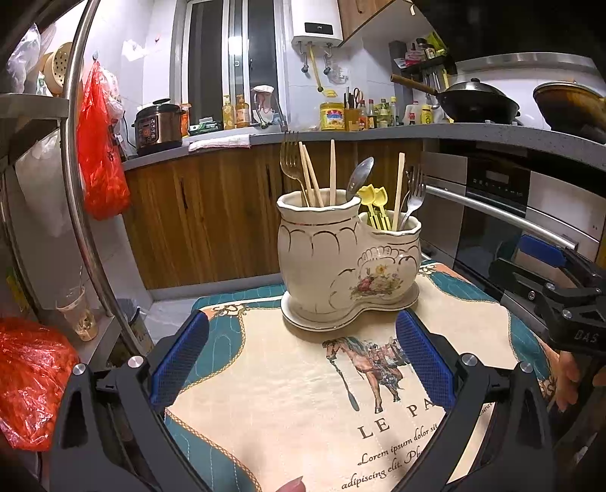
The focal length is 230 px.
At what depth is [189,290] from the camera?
116.4 cm

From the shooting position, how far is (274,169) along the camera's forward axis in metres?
1.014

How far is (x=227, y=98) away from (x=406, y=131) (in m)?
1.336

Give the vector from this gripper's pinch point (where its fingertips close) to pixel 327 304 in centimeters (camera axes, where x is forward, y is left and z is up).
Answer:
(10.6, -2.8, -2.3)

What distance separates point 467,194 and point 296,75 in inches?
56.61

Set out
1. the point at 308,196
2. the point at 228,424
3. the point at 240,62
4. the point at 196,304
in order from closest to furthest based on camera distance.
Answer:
the point at 228,424 → the point at 308,196 → the point at 196,304 → the point at 240,62

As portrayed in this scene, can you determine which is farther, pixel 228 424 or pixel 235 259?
pixel 235 259

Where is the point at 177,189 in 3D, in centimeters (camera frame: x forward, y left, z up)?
(94.2, 56.4, 27.2)

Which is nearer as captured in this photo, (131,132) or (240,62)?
(131,132)

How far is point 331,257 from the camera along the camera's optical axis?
211 mm

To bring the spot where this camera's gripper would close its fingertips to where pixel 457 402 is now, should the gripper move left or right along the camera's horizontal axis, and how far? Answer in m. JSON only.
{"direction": "right", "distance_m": 0.045}

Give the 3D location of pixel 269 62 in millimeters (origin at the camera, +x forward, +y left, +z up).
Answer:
(1360, 236, 1433)

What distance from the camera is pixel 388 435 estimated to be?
0.446 ft

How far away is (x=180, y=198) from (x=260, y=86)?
2.572 ft

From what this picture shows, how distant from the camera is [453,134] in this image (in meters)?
0.437

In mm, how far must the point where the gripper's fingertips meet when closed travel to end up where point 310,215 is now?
95

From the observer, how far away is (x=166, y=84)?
102.6 cm

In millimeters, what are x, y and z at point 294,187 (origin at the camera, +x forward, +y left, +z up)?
(1069, 28, 285)

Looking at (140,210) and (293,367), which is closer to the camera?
(293,367)

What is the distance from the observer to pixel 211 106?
137.9 centimetres

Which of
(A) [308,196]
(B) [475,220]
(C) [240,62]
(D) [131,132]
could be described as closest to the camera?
(A) [308,196]

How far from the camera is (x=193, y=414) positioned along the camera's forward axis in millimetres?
156

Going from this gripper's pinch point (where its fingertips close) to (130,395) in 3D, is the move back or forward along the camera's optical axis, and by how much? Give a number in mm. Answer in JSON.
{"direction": "back", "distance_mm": 85}

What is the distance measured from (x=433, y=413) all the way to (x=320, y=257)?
0.184m

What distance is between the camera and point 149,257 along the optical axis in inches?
40.51

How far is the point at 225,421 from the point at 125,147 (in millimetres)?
1292

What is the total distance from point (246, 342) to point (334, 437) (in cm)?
14.6
